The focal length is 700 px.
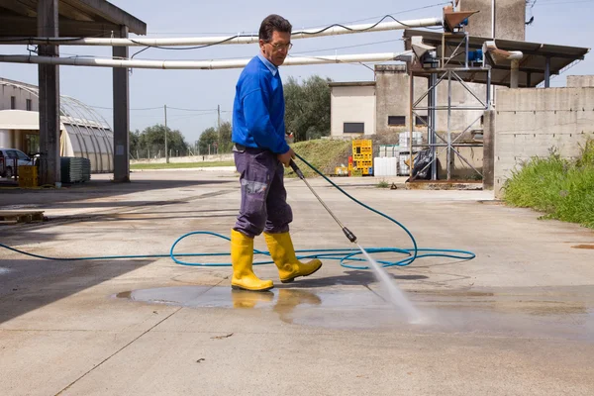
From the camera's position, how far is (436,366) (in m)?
3.27

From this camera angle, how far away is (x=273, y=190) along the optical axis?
550 centimetres

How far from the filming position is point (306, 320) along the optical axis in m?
4.23

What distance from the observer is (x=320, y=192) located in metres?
22.6

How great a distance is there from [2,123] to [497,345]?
44.5 meters

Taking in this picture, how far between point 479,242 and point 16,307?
561 centimetres

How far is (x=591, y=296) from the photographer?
500 centimetres

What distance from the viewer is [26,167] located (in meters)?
25.2

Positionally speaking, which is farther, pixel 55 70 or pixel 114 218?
pixel 55 70

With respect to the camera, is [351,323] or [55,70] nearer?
[351,323]

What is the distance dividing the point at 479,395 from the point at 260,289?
2.48m

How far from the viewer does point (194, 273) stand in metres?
6.16

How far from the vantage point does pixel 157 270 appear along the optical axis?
6273 millimetres

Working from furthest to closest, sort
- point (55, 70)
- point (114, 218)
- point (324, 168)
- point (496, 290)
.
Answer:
point (324, 168)
point (55, 70)
point (114, 218)
point (496, 290)

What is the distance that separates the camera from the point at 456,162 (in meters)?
27.7

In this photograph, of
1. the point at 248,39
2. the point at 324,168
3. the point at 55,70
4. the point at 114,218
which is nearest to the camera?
the point at 114,218

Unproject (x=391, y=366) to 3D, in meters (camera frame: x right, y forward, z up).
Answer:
(0.44, 3.28, -0.79)

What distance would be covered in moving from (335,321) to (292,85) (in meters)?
69.4

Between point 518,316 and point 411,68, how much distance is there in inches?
813

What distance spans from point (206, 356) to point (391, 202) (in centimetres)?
1373

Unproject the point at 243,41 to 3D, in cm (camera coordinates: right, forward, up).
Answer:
(-164, 2125, 476)

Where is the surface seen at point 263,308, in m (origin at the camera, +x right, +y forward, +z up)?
(-0.22, 4.61, -0.72)

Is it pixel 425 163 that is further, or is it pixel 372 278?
pixel 425 163
